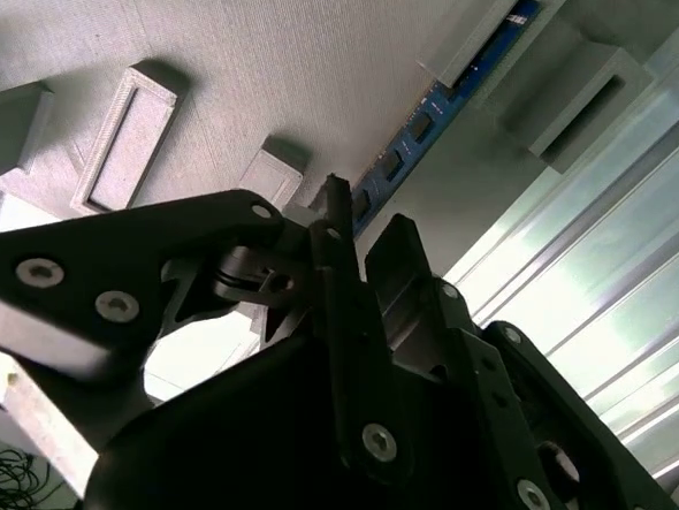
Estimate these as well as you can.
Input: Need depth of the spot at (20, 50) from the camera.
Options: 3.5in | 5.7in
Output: 5.7in
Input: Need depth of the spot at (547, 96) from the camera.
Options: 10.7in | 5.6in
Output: 5.6in
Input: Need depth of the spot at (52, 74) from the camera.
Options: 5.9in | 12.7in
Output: 5.9in
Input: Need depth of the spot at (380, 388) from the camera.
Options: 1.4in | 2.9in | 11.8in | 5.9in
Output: 2.9in
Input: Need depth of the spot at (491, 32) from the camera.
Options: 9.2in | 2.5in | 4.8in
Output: 4.8in
